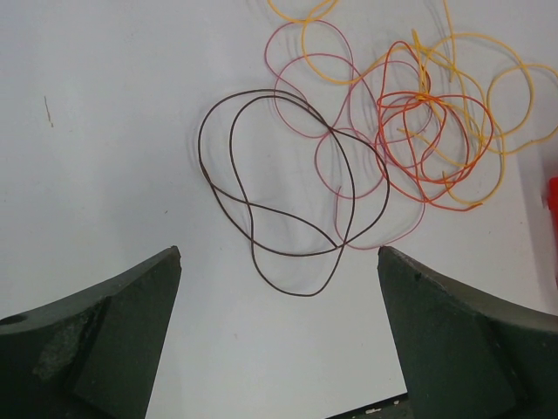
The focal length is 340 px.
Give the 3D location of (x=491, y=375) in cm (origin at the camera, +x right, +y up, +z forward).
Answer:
(4.3, -3.4, 7.0)

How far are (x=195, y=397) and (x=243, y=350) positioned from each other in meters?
0.056

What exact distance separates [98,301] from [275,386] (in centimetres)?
26.0

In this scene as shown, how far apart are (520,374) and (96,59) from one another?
33.2 cm

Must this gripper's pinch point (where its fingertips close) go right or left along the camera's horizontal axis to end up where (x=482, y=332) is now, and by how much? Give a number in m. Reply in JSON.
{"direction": "right", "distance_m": 0.045}

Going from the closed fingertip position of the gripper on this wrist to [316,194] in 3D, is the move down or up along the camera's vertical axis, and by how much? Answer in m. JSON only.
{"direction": "up", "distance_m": 0.034}

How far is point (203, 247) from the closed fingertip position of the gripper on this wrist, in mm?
160

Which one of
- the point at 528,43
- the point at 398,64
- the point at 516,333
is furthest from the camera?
the point at 528,43

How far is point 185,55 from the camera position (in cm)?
29.2

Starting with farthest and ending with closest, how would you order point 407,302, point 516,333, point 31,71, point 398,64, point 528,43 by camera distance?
point 528,43
point 398,64
point 31,71
point 407,302
point 516,333

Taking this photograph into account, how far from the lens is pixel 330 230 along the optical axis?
0.316m

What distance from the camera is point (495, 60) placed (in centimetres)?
35.0

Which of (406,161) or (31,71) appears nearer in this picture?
(31,71)

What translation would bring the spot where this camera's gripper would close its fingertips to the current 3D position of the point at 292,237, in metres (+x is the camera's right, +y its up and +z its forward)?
(0.011, -0.005, 0.160)

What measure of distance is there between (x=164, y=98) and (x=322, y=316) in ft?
0.781

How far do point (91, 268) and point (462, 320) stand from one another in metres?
0.281

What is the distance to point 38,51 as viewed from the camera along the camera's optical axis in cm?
27.1

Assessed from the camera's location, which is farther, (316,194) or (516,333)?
(316,194)

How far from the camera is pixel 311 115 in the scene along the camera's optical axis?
0.313 meters

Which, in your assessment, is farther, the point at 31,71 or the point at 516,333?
the point at 31,71

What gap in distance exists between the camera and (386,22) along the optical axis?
1.075 feet

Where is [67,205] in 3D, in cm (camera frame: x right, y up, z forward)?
(-17.4, 0.5, 27.4)

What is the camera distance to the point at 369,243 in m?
0.323

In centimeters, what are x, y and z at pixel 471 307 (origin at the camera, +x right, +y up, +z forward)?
(4.5, -2.3, 8.0)

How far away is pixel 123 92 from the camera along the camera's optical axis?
0.283 m

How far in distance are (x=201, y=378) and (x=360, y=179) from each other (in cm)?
22.8

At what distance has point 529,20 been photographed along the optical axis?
0.357 metres
